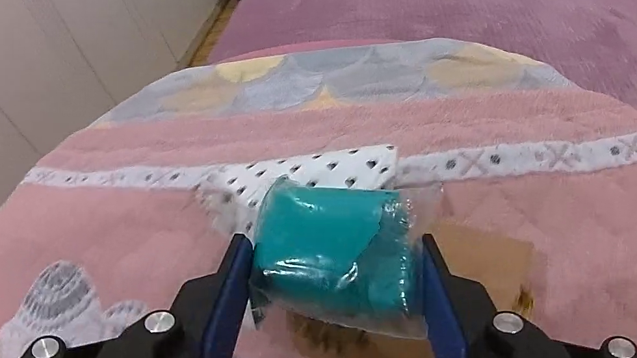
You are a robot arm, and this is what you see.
1. With the camera turned upside down around its lens axis, which side of the brown package at (493,260) would the teal packet at (335,254) be on, right or left?
Right.
2. Suppose the brown package at (493,260) got nudged directly toward the teal packet at (335,254). Would it move to the right or left in the image?
Left.
